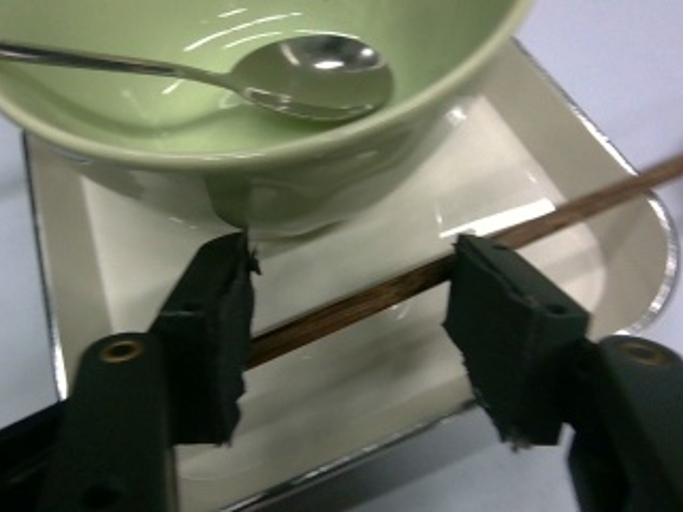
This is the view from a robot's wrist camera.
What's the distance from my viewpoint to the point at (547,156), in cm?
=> roughly 14.0 centimeters
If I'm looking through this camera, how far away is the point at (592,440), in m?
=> roughly 0.064 meters
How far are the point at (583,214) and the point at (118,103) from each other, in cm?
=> roughly 12.7 centimeters
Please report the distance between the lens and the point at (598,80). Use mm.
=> roughly 157 millimeters
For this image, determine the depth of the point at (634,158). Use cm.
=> roughly 14.4 centimeters
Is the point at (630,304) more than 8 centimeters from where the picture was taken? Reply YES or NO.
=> YES
